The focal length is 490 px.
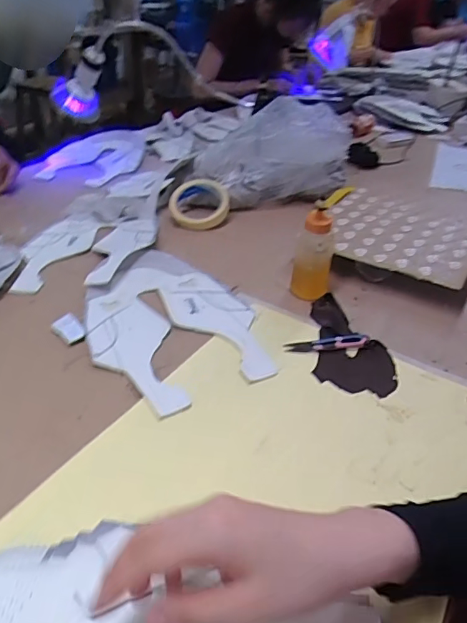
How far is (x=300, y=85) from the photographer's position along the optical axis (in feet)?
5.570

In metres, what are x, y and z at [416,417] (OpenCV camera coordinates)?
(0.185, 0.107, 0.500)

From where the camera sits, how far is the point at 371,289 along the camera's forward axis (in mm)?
690

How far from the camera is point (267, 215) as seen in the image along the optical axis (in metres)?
0.890

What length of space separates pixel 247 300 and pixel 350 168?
0.648m

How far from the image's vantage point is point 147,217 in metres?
0.795

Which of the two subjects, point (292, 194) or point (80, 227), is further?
point (292, 194)

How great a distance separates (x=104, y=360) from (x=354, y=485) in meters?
0.287

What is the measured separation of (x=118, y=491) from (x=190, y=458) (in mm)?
69

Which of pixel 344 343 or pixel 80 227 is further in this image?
pixel 80 227

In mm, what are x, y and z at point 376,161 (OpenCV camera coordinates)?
(362, -378, 1244)

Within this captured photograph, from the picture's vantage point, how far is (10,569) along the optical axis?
33.4 cm

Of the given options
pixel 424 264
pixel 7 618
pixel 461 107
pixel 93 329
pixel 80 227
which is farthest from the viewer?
pixel 461 107

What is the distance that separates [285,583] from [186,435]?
8.69 inches

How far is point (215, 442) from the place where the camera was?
464 millimetres

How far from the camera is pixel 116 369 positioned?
53.5 centimetres

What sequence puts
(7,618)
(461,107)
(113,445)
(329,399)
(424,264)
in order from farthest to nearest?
1. (461,107)
2. (424,264)
3. (329,399)
4. (113,445)
5. (7,618)

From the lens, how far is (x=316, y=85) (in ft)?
5.668

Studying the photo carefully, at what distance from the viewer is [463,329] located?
2.053 ft

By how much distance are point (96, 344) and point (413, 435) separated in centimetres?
34.9

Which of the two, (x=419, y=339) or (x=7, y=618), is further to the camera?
(x=419, y=339)

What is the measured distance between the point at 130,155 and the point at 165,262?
469mm

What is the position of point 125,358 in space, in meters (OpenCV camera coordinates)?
(-0.120, 0.052, 0.549)
